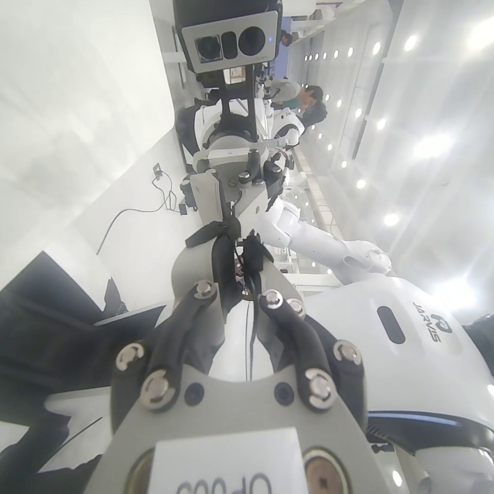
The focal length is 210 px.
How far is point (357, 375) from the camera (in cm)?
6.7
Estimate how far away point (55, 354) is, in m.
0.558
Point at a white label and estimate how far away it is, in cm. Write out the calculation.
Location: (263, 462)
Opposite edges: (154, 460), (302, 460)
Size in pixels = 302 - 154 = 148 px
Actual size ≈ 3.3 cm
Distance = focal length × actual size / size in pixels = 210 × 3.3 / 148 = 4.7 cm
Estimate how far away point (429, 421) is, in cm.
30.3
